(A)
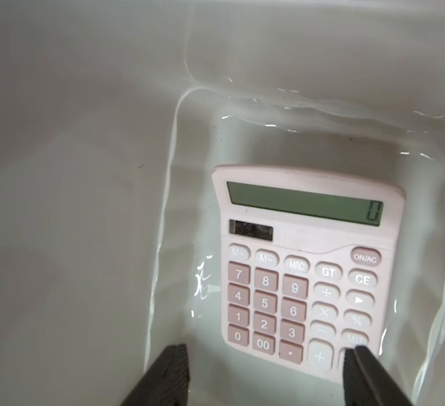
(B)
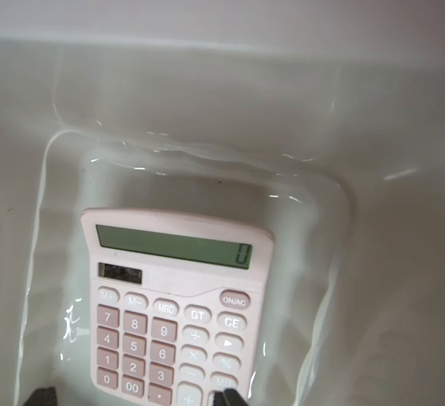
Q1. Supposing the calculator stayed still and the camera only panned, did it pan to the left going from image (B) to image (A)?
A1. yes

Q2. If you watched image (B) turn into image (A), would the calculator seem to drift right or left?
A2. right

